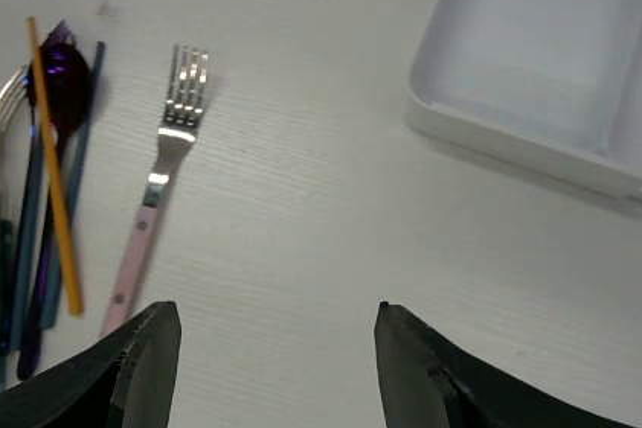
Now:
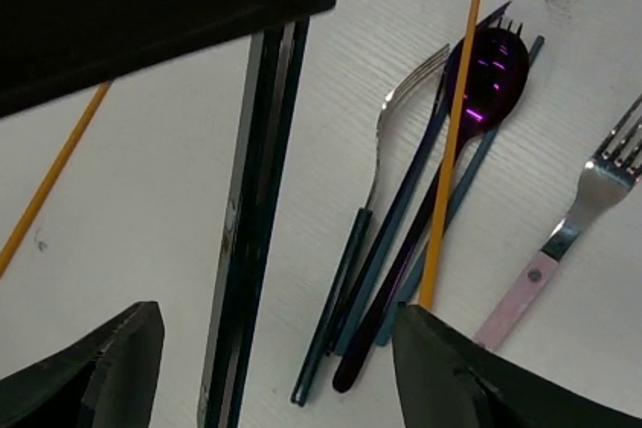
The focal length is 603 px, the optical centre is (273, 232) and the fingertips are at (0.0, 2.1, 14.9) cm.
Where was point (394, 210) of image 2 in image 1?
[23, 212]
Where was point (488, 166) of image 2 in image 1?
[91, 153]
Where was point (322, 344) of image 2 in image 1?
out of view
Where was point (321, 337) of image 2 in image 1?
out of view
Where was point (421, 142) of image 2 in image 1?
[31, 150]
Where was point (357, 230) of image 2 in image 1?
out of view
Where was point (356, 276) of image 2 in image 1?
[10, 278]
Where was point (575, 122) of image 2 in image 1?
[143, 99]
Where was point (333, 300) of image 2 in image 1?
out of view
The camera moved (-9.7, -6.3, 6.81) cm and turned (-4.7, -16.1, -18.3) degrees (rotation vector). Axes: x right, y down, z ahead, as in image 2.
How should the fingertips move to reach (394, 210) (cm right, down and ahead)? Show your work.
Match in image 1: (23, 212)
Lens distortion: small
With the camera's turn undone = (23, 212) rotated by (4.7, 16.1, 18.3) degrees = (226, 119)
Parallax in x = 226 - 394 = -168 px
Pixels from centre = 226 - 273 = -47 px
Depth = (focal length * move right - pixels from centre * move ahead) / parallax = (603 * (-9.7) - (-47) * 6.81) / (-168) = (-5849.1 - (-320.07)) / (-168) = -5529.03 / (-168) = 32.9 cm
Right of the camera = (x - centre x) * depth / focal length = (394 - 273) * 32.9 / 603 = 6.6 cm
Down from the camera = (y - centre y) * depth / focal length = (210 - 232) * 32.9 / 603 = -1.2 cm
Offset = (right, down, depth) - fingertips = (6.6, -1.2, 32.9) - (0.0, 2.1, 14.9) = (6.6, -3.3, 18.0) cm
Between the fingers? no
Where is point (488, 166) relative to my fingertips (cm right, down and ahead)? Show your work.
Match in image 1: (91, 153)
Lens distortion: small
With the camera's turn undone = (91, 153) rotated by (4.7, 16.1, 18.3) degrees = (302, 81)
Parallax in x = 302 - 488 = -186 px
Pixels from centre = 302 - 273 = 29 px
Depth = (focal length * move right - pixels from centre * move ahead) / parallax = (603 * (-9.7) - 29 * 6.81) / (-186) = (-5849.1 - 197.49) / (-186) = -6046.59 / (-186) = 32.5 cm
Right of the camera = (x - centre x) * depth / focal length = (488 - 273) * 32.5 / 603 = 11.6 cm
Down from the camera = (y - centre y) * depth / focal length = (166 - 232) * 32.5 / 603 = -3.6 cm
Offset = (right, down, depth) - fingertips = (11.6, -3.6, 32.5) - (0.0, 2.1, 14.9) = (11.6, -5.7, 17.6) cm
Between the fingers? no
